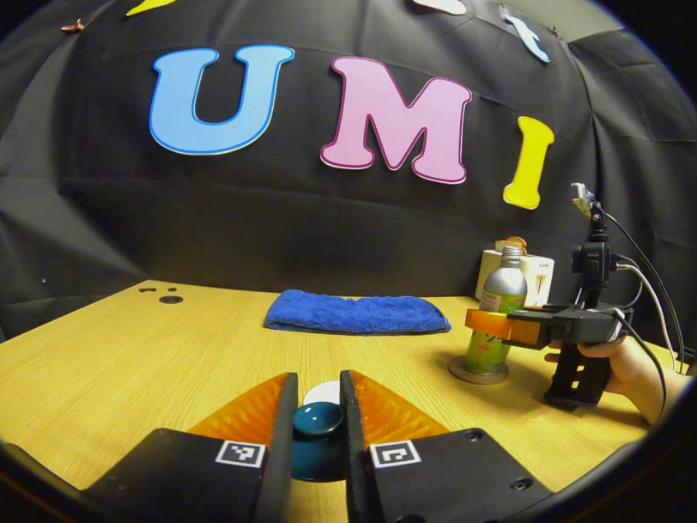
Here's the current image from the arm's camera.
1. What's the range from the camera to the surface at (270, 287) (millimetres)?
The surface at (270, 287) sits about 653 mm away.
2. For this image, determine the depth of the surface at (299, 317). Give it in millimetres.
Estimated at 483 mm.
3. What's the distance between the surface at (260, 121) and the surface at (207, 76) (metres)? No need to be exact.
approx 0.20 m
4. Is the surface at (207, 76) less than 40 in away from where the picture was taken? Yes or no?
yes
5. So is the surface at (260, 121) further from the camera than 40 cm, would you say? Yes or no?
yes
